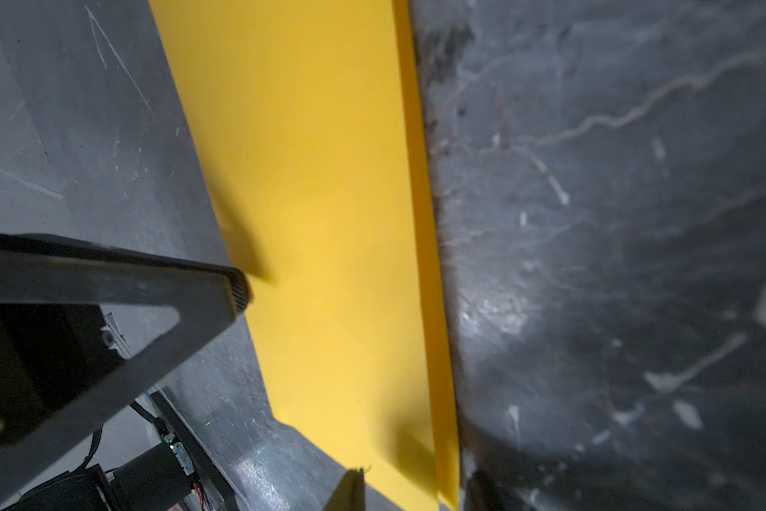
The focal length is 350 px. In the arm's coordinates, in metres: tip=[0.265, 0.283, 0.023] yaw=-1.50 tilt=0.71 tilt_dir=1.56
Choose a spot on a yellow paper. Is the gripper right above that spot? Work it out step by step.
Yellow paper: pixel (289, 56)
Spot straight below the gripper: (424, 472)
Offset right in the picture ≈ -0.038 m
Offset up in the picture ≈ 0.098 m
Picture right, in the arm's axes = (cos(yaw), sin(yaw)) = (cos(-1.50), sin(-1.50)) = (0.071, -0.997)
Picture up, in the arm's axes = (-sin(yaw), cos(yaw)) = (0.997, 0.071)
Move = offset right × picture right + offset up × picture up = -0.038 × (0.071, -0.997) + 0.098 × (0.997, 0.071) = (0.095, 0.045) m
Goal = tip + move = (0.265, 0.283) + (0.095, 0.045) = (0.360, 0.328) m
Distance to move = √(0.095² + 0.045²) = 0.105 m
Lined up (within 0.02 m)? 0.105 ≥ 0.02, so no
